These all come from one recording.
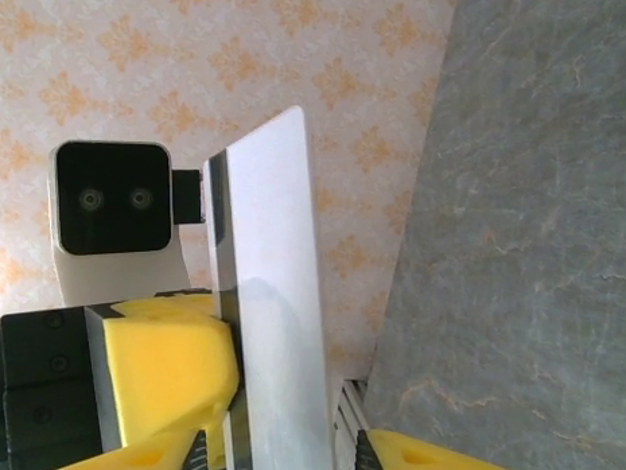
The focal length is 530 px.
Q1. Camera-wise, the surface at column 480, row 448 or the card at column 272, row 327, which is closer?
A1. The card at column 272, row 327

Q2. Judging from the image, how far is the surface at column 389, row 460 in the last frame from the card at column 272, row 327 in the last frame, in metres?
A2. 0.038 m

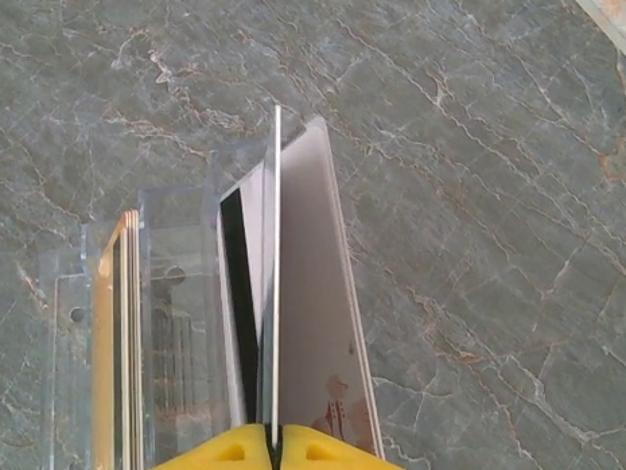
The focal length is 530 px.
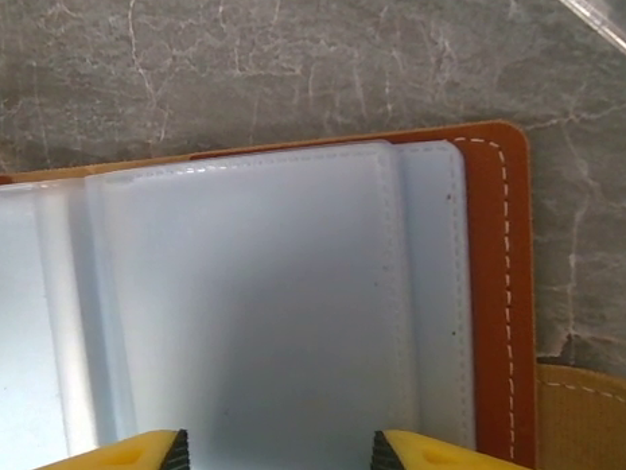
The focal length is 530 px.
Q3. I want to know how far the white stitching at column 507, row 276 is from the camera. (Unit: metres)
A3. 0.087 m

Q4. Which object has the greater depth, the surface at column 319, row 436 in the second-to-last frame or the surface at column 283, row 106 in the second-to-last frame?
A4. The surface at column 283, row 106 in the second-to-last frame

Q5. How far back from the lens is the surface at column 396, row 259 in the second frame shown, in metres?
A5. 0.237 m

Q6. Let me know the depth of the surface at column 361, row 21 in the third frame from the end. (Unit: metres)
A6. 0.631 m

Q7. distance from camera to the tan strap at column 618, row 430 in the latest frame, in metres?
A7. 0.086 m

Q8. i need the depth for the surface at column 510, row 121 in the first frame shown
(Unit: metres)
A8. 0.438 m

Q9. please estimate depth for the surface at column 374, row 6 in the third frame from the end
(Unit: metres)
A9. 0.629 m

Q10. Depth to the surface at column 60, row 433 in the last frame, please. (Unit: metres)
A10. 0.108 m

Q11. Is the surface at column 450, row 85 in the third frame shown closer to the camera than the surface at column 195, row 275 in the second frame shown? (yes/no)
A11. Yes

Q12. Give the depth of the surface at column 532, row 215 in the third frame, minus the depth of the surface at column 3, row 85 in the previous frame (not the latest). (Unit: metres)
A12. -0.164 m

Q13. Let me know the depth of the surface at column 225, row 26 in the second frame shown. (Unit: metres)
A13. 0.276 m

